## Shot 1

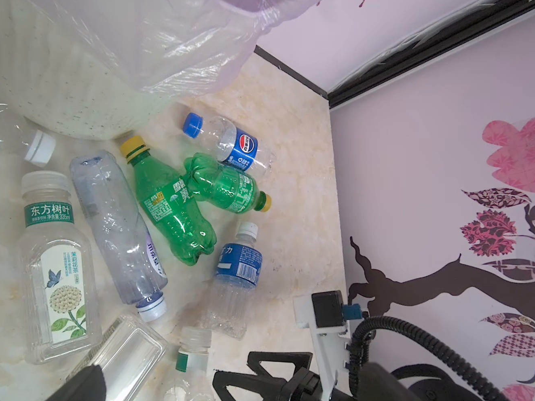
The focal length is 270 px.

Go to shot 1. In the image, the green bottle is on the left.
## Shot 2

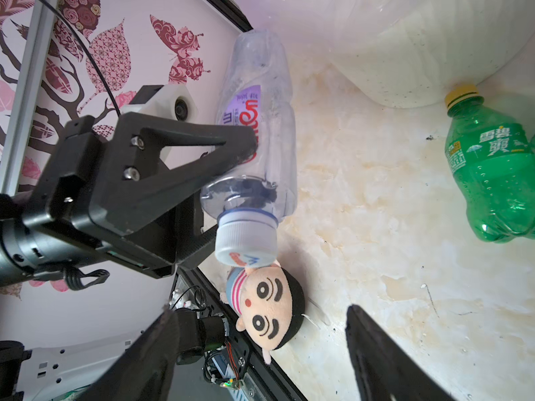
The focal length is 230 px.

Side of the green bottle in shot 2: right.
